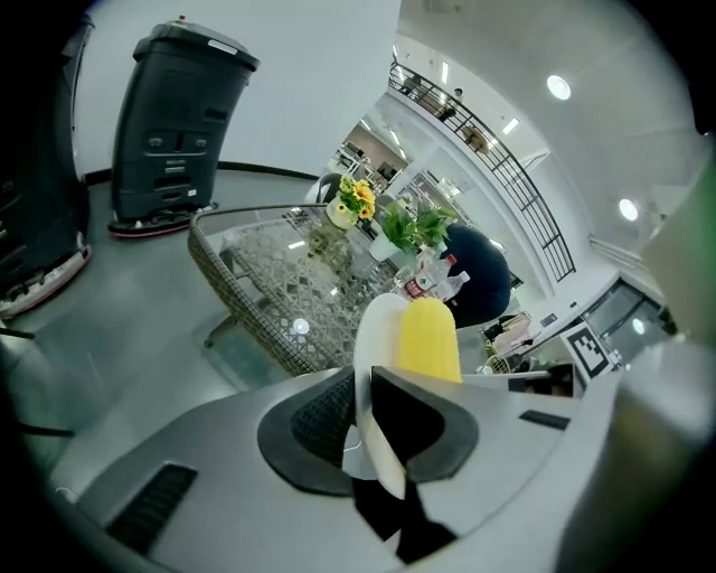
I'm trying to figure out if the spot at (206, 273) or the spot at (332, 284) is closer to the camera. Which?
the spot at (206, 273)
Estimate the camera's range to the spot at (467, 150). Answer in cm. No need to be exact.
273 cm
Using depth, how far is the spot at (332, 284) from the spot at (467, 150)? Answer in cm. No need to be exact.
446 cm
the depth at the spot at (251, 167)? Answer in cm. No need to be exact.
151 cm
